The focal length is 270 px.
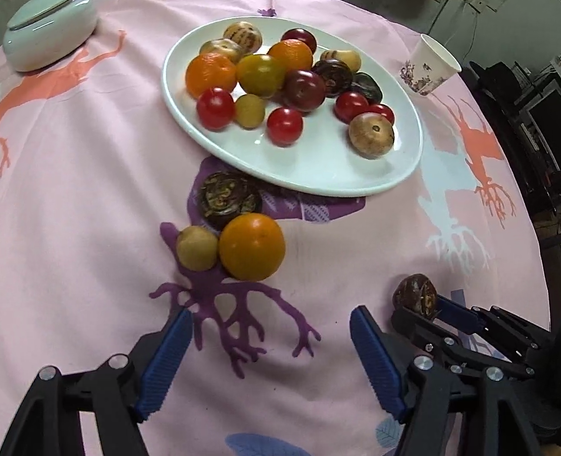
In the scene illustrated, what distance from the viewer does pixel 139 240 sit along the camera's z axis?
161 millimetres

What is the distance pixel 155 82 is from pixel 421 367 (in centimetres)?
28.5

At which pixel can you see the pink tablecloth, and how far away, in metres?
[75,224], 0.149 metres

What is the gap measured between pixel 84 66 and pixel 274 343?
33.4 cm

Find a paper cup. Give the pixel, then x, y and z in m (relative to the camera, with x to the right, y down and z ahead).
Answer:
(430, 69), at (0.201, -0.213, 0.271)

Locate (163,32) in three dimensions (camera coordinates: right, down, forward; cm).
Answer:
(-14.1, -24.5, 24.2)

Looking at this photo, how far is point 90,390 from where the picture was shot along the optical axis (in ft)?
0.19

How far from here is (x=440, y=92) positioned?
35.4 centimetres

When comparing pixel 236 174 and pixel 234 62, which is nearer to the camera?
pixel 236 174

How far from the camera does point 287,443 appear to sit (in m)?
0.14

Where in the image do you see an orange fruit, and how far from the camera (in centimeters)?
(252, 246), 14.4 centimeters

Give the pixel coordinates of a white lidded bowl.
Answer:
(49, 28)

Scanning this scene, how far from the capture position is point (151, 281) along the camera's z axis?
15.4 centimetres

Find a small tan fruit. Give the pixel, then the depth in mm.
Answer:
[197, 248], 149 mm

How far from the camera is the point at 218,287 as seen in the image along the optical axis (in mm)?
166

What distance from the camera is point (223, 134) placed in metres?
0.20

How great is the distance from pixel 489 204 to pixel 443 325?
0.20 meters

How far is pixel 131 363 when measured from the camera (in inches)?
2.70

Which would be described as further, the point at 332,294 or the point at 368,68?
the point at 368,68

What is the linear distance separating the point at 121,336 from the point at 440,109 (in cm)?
46.6

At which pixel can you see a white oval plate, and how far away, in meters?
(314,171), 0.211 meters

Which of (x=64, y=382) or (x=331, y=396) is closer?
(x=64, y=382)

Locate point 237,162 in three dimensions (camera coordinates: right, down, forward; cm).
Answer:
(-2.7, -4.1, 16.2)
